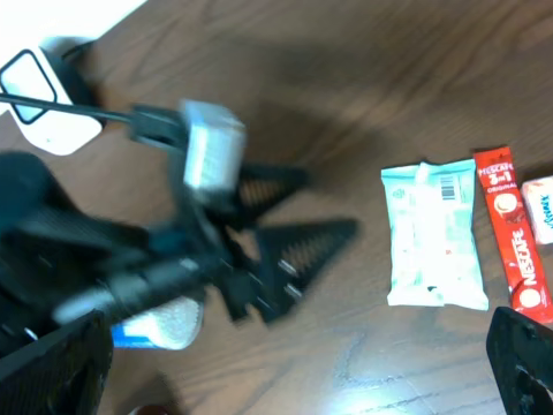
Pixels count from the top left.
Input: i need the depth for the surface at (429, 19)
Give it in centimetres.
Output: 38.4 cm
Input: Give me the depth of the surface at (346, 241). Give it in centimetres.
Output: 24.3 cm
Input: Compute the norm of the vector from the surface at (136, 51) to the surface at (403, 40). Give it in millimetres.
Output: 372 mm
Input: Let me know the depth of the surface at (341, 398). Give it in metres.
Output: 0.367 m
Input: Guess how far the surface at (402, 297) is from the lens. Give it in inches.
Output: 13.9 in
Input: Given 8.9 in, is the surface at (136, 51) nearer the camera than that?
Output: no
